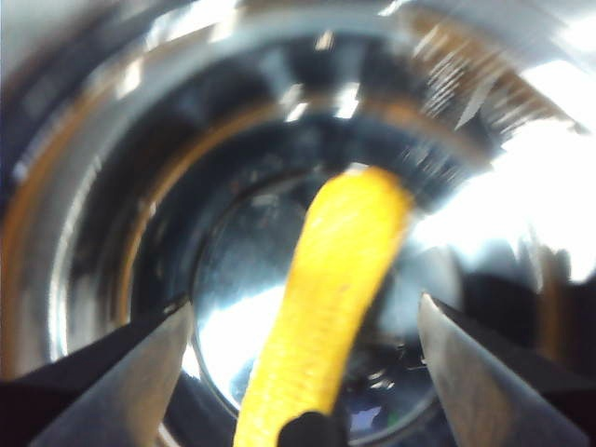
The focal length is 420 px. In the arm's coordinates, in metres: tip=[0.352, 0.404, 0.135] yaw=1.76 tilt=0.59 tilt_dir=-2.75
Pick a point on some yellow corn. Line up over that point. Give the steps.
Yellow corn: at (331, 280)
Going straight down, the gripper lands at: (312, 304)
Gap right in the image ≈ 0.007 m
Gap up in the image ≈ 0.009 m
Image right, in the arm's axes = (cos(yaw), sin(yaw)) = (cos(1.76), sin(1.76)) = (-0.188, 0.982)
Image up, in the arm's axes = (-sin(yaw), cos(yaw)) = (-0.982, -0.188)
Move = gap right * image right + gap up * image up = 0.007 * (-0.188, 0.982) + 0.009 * (-0.982, -0.188) = (-0.010, 0.005) m
New position = tip + move = (0.352, 0.404) + (-0.010, 0.005) = (0.342, 0.409) m
Distance to move = sqrt((-0.010)^2 + 0.005^2) = 0.011 m
Already lined up (within 0.02 m)? 0.011 < 0.02, so yes
